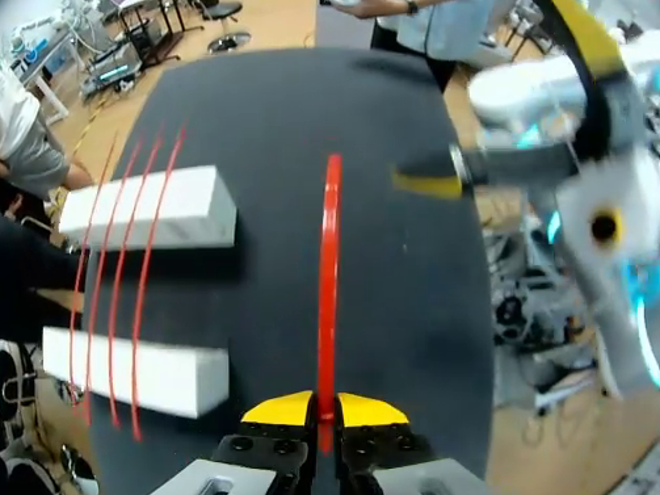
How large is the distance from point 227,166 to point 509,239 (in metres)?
1.113

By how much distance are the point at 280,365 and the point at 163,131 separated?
0.496 meters

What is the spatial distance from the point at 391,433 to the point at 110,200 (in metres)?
0.402

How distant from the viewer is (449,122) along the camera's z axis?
50.1 cm

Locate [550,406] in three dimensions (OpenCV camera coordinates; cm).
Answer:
(89.0, 60.2, 70.6)

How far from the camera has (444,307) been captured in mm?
377

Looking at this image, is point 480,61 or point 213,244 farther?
point 480,61

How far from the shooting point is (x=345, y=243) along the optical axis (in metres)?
0.398

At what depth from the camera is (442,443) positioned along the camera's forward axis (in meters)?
0.310

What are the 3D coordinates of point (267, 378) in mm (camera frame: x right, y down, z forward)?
(-84, 172, 332)

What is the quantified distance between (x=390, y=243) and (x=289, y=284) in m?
0.157

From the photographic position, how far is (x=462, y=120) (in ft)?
5.074

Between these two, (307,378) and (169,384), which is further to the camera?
(307,378)

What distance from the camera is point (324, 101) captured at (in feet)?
1.619

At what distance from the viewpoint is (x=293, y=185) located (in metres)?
0.425

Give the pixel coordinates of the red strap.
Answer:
(330, 267)

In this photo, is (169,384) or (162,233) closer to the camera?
(169,384)

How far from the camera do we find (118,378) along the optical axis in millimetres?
216
